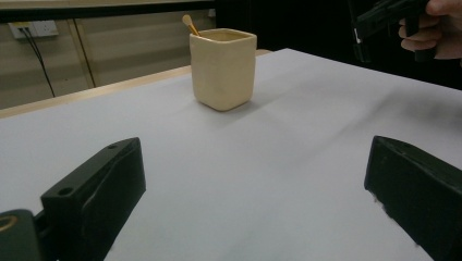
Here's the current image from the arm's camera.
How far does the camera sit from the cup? 334 mm
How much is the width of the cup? 97 mm
